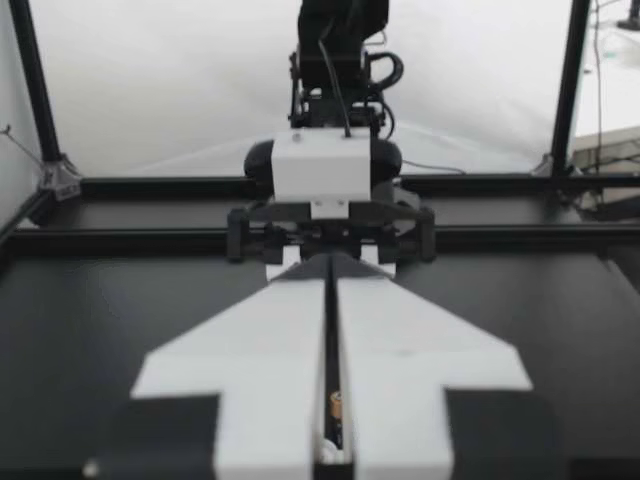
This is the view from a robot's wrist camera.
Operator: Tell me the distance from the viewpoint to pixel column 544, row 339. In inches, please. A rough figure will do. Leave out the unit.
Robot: 24
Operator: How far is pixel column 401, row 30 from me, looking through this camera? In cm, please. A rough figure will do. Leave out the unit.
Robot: 87
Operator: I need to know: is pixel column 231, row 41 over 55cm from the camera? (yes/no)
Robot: yes
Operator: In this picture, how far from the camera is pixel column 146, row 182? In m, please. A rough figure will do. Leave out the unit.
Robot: 0.92
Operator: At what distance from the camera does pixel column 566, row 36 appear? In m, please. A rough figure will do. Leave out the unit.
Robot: 0.87
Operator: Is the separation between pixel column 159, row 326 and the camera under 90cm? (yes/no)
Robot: yes
